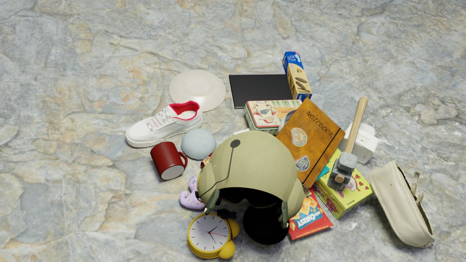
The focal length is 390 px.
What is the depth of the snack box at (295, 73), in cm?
137.0
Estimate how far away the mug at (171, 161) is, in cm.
109.7
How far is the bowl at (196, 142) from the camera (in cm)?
115.5
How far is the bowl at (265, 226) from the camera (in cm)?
103.3
